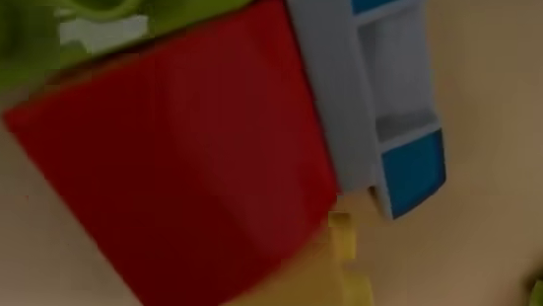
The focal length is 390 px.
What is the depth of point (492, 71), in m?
0.07
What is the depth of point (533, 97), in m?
0.08
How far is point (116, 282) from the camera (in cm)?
8.7
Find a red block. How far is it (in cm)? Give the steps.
Location: (185, 155)
Edges: (81, 222), (317, 117)
Apparent size = sqrt((317 - 81)^2 + (222 - 117)^2) = 258 px
True size ≈ 3.4 cm
Depth = focal length * true size / apparent size = 390 * 3.4 / 258 = 5.1 cm
